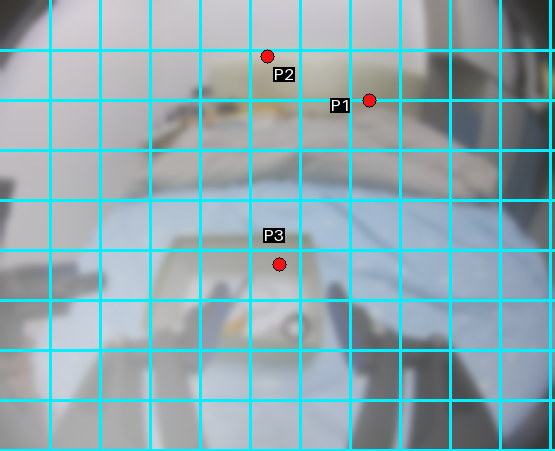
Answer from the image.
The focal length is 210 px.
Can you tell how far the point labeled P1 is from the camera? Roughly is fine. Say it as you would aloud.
one hundred twenty-nine centimetres
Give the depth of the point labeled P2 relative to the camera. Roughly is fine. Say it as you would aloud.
one hundred twenty-three centimetres
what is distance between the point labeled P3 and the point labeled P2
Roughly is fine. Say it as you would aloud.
one hundred sixty-three centimetres
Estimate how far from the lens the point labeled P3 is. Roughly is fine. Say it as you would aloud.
thirty-nine centimetres
